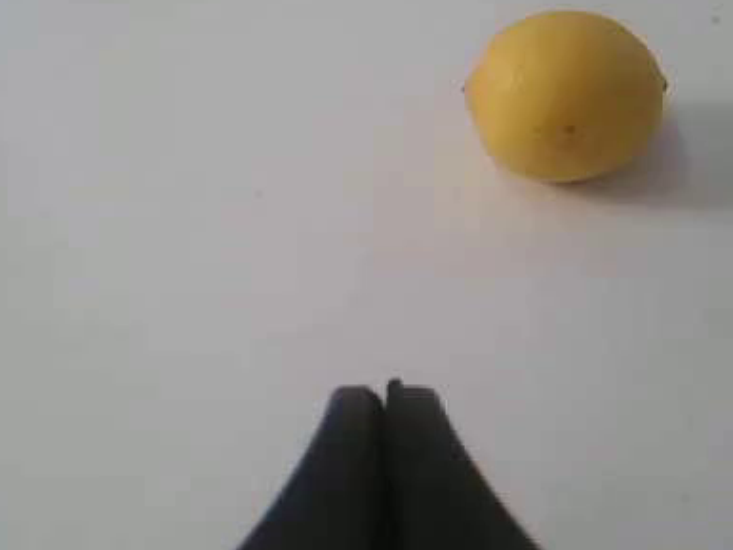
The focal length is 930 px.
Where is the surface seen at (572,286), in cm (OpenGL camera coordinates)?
(6.3, -0.3, -28.8)

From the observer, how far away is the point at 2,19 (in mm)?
403

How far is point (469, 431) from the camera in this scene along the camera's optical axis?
25.5 cm

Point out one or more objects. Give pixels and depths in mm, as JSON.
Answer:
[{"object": "lemon", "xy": [564, 94], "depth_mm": 277}]

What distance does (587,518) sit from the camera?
237mm

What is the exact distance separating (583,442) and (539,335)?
0.120ft

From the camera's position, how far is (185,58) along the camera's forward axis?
37.9 cm

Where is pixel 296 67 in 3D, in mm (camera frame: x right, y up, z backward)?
(-28, 83, -371)

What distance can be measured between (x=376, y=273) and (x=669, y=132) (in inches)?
4.88

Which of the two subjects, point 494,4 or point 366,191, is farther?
point 494,4

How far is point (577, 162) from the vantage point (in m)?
0.295

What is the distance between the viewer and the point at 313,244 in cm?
30.5

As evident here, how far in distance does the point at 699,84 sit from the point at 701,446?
16.0cm

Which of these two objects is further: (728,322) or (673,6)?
(673,6)

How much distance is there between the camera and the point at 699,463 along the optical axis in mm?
246

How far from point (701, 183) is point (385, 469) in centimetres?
25.2

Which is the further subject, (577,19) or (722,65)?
(722,65)

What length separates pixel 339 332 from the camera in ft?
0.918
